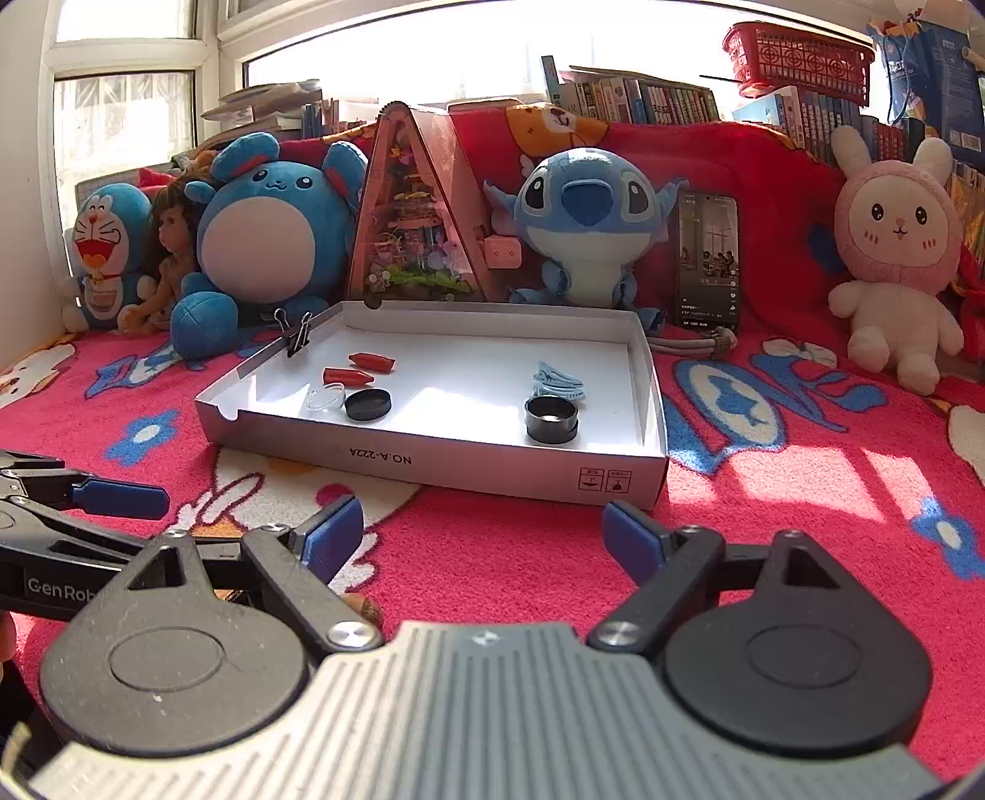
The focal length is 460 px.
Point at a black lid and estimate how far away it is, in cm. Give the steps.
Pixel: (368, 405)
Edges: (345, 411), (391, 399)
Apparent span = √((391 − 345)² + (411 − 399)²) = 48 px
Physical span ≈ 3.3 cm
Distance from the camera = focal length × physical span ÷ apparent span = 460 × 3.3 ÷ 48 = 31.6 cm
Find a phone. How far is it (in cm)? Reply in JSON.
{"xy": [708, 259], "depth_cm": 45.3}
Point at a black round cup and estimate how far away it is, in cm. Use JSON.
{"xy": [551, 420], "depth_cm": 27.4}
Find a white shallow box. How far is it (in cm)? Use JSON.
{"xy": [431, 459], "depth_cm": 23.9}
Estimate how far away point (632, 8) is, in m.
0.53
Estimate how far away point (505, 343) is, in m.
0.42
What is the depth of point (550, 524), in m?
0.22
